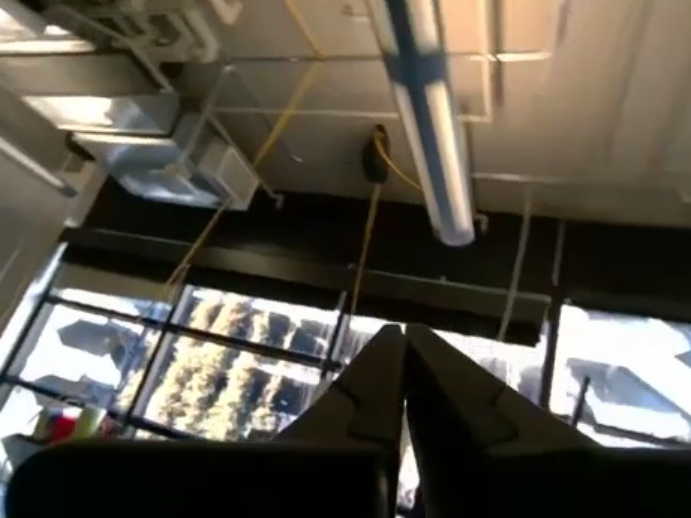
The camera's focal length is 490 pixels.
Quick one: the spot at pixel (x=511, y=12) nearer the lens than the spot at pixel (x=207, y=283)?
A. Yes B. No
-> A.
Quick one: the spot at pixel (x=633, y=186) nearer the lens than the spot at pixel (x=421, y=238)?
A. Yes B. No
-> A.
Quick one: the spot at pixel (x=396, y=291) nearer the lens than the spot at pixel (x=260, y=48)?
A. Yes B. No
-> B.
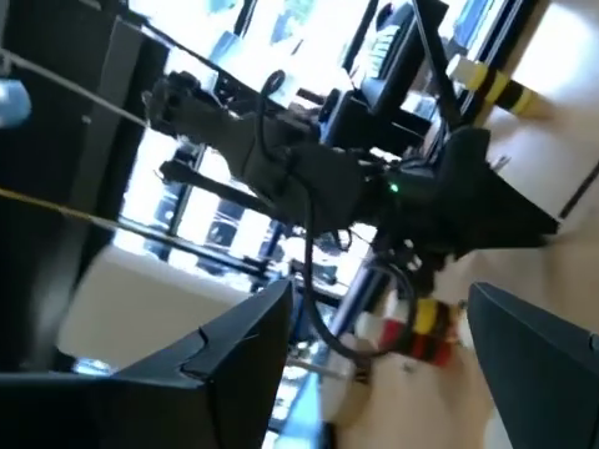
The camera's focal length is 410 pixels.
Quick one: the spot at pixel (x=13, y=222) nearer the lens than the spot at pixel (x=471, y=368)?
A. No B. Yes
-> A.
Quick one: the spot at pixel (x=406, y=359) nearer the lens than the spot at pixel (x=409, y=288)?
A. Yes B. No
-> B.
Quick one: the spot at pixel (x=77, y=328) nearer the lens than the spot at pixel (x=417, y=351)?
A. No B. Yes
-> A.
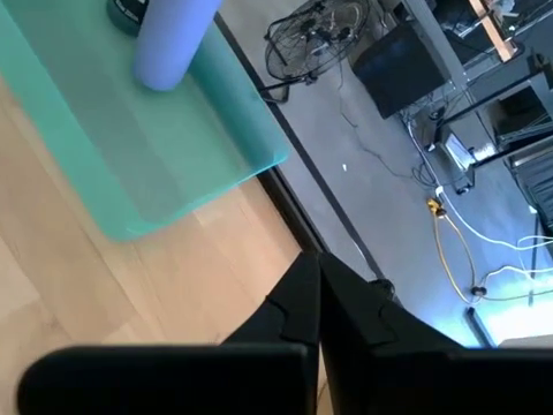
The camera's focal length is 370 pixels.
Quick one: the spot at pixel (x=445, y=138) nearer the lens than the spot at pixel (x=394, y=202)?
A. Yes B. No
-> B.
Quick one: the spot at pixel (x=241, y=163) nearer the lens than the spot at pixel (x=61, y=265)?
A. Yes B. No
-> B.
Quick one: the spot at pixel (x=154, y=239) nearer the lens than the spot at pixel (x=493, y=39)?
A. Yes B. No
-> A.
